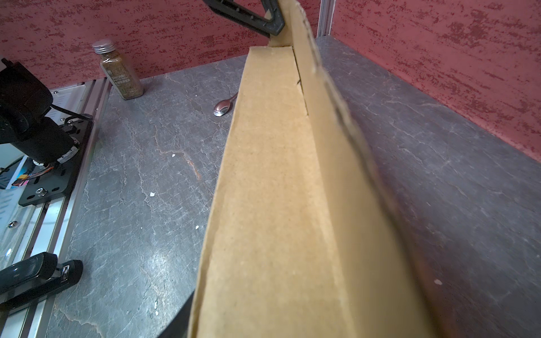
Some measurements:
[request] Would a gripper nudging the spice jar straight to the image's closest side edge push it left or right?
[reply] left
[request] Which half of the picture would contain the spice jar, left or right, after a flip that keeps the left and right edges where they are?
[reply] left
